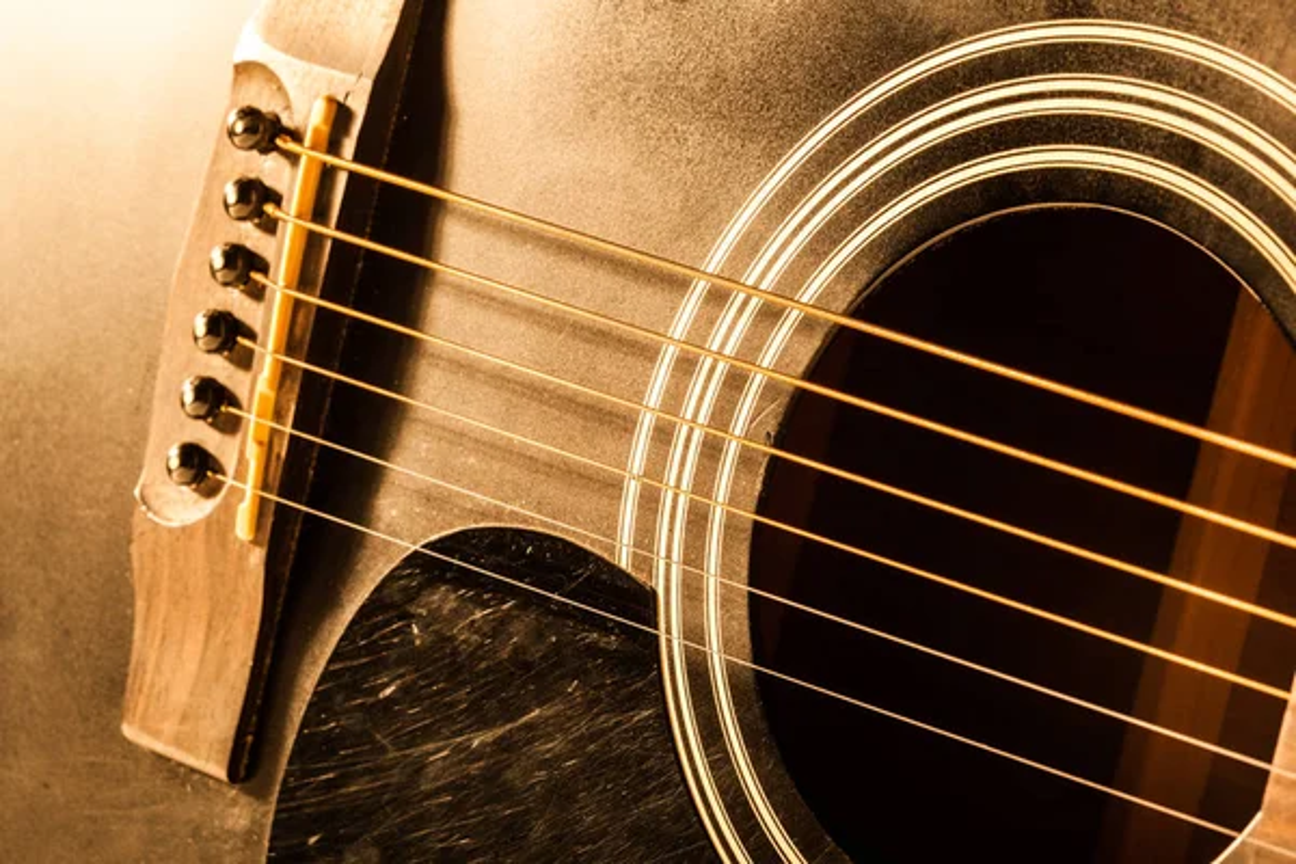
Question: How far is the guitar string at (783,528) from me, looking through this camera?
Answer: The depth is 32.5 centimetres.

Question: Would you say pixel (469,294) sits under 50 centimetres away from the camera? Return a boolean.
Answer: True

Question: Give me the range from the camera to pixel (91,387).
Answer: About 39.5 centimetres from the camera.

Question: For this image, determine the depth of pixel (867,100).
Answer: Around 33.3 centimetres.

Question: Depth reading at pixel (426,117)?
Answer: It's 36.4 centimetres away.

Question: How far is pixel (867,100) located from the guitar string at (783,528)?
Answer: The distance is about 7.3 centimetres.

